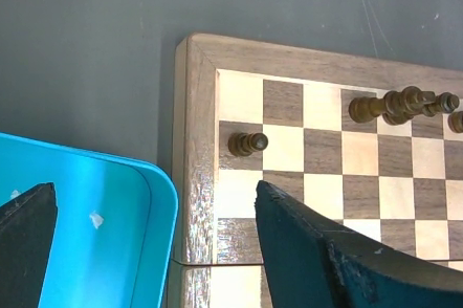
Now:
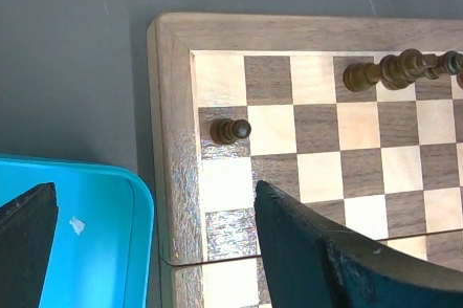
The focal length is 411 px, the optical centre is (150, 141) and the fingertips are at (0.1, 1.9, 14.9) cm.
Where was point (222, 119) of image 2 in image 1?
[240, 133]
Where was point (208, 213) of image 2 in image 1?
[220, 218]
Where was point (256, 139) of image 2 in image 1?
[268, 156]
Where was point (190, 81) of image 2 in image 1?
[214, 95]
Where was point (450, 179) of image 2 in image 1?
[439, 212]
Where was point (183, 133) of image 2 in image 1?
[204, 142]
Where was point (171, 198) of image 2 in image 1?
[187, 201]
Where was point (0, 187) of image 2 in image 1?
[31, 170]
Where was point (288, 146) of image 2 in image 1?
[296, 165]
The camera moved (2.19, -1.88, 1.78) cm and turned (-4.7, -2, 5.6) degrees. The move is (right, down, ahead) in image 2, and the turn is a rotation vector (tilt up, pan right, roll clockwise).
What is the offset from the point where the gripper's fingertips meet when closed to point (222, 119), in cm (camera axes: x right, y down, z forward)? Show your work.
Match in image 1: (240, 133)
Lens distortion: small
Without the rotation = (240, 133) rotated by (4.7, 2, -5.6) degrees = (253, 89)
Parallax in x = 253 - 222 = 31 px
Pixels from centre = 253 - 150 = 103 px
Depth = (focal length · move right - pixels from centre · move ahead) / parallax = (411 · 2.19 - 103 · 1.78) / 31 = (900.09 - 183.34) / 31 = 716.75 / 31 = 23.1 cm
Right of the camera = (x - centre x) · depth / focal length = (222 - 150) · 23.1 / 411 = 4.0 cm
Down from the camera = (y - centre y) · depth / focal length = (119 - 141) · 23.1 / 411 = -1.2 cm
Offset = (right, down, depth) - fingertips = (4.0, -1.2, 23.1) - (0.1, 1.9, 14.9) = (3.9, -3.1, 8.2) cm
Between the fingers? no
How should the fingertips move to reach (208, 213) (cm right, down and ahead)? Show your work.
Match in image 1: (220, 218)
Lens distortion: small
Without the rotation = (220, 218) rotated by (4.7, 2, -5.6) degrees = (240, 176)
Parallax in y = 176 - 213 = -37 px
Pixels from centre = 176 - 141 = 35 px
Depth = (focal length · move down - pixels from centre · move ahead) / parallax = (411 · (-1.88) - 35 · 1.78) / (-37) = (-772.68 - 62.3) / (-37) = -834.98 / (-37) = 22.6 cm
Right of the camera = (x - centre x) · depth / focal length = (208 - 150) · 22.6 / 411 = 3.2 cm
Down from the camera = (y - centre y) · depth / focal length = (213 - 141) · 22.6 / 411 = 4.0 cm
Offset = (right, down, depth) - fingertips = (3.2, 4.0, 22.6) - (0.1, 1.9, 14.9) = (3.1, 2.1, 7.7) cm
Between the fingers? no
